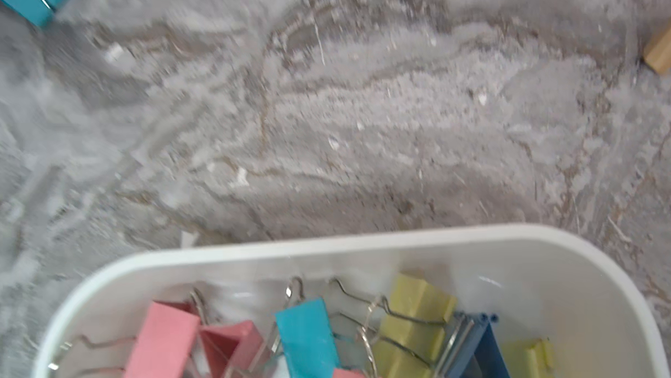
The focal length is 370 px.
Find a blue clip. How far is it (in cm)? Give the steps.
Position in the image: (303, 322)
Edges: (286, 362), (336, 349)
Apparent size = sqrt((336 - 286)**2 + (362 - 349)**2) = 52 px
Physical size ~ 2.4 cm
Depth = focal length * physical size / apparent size = 370 * 2.4 / 52 = 17.1 cm
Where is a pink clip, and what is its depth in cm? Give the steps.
Position in the image: (163, 344)
Edges: (130, 353), (183, 371)
Apparent size = sqrt((183 - 130)**2 + (371 - 353)**2) = 56 px
Physical size ~ 2.7 cm
Depth = focal length * physical size / apparent size = 370 * 2.7 / 56 = 17.8 cm
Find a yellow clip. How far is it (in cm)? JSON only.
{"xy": [530, 360], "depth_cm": 18.4}
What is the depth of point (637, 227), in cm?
21.3
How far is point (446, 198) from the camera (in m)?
0.22
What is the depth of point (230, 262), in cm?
15.8
